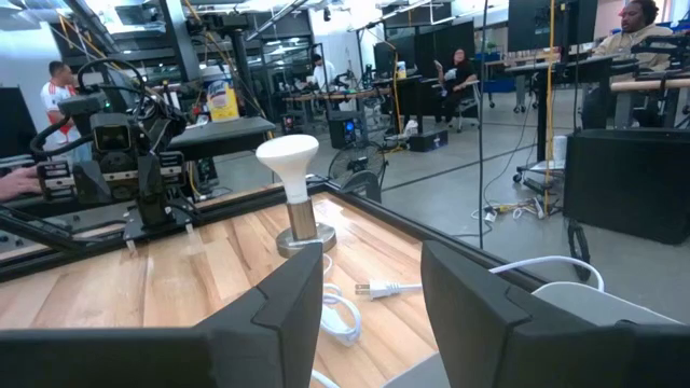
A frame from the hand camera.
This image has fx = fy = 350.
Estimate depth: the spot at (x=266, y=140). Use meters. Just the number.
1.056
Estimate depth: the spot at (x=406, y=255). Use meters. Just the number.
0.499
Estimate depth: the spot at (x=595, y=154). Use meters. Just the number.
2.032
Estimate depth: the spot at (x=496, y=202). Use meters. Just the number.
2.723
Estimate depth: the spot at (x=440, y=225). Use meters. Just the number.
2.517
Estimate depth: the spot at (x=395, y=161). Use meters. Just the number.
4.399
